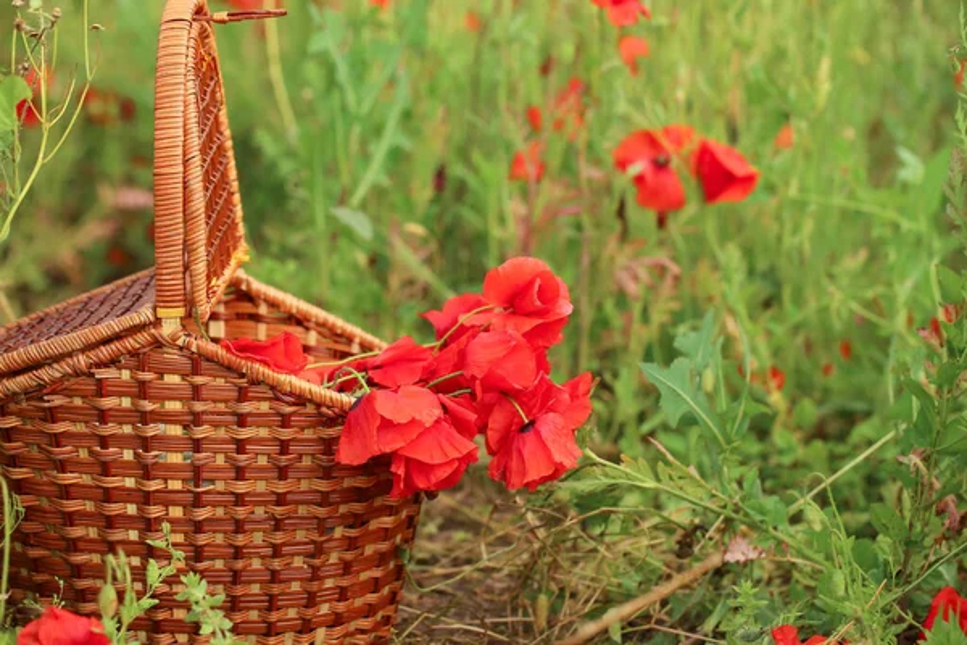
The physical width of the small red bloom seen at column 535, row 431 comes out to 0.06 meters.
